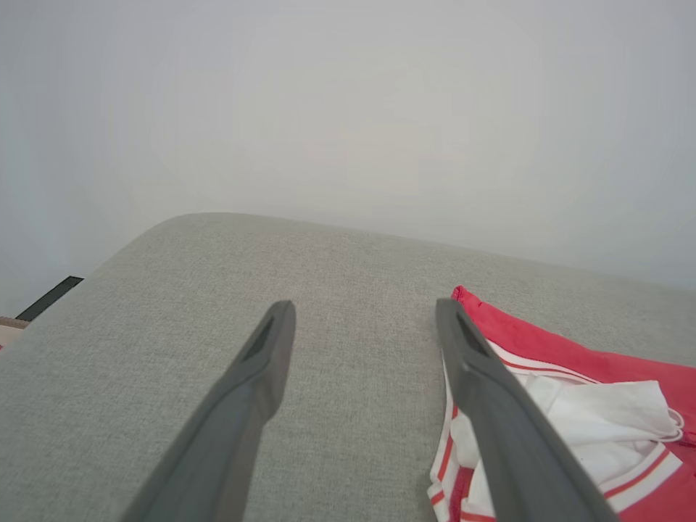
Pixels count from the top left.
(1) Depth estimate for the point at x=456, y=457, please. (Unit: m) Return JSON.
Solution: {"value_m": 0.212}
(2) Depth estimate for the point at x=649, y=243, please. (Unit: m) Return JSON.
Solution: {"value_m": 0.622}
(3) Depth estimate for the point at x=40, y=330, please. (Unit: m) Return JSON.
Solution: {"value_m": 0.281}
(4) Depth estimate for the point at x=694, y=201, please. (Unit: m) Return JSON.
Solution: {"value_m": 0.568}
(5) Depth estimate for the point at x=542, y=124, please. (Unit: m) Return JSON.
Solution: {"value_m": 0.530}
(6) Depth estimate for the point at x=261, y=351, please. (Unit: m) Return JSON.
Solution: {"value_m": 0.086}
